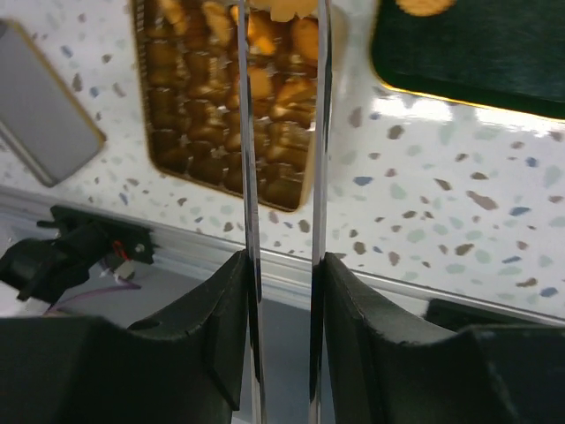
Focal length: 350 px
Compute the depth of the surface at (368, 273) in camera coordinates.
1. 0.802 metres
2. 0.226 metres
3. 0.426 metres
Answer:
3. 0.426 metres
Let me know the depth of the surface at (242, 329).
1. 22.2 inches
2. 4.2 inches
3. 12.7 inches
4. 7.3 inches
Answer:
2. 4.2 inches
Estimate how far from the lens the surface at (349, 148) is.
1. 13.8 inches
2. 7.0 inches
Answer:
1. 13.8 inches
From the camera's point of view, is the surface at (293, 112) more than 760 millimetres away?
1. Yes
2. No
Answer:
2. No
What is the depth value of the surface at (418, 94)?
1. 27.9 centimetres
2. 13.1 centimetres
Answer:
1. 27.9 centimetres
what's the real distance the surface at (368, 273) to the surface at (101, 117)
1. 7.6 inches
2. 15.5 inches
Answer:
2. 15.5 inches
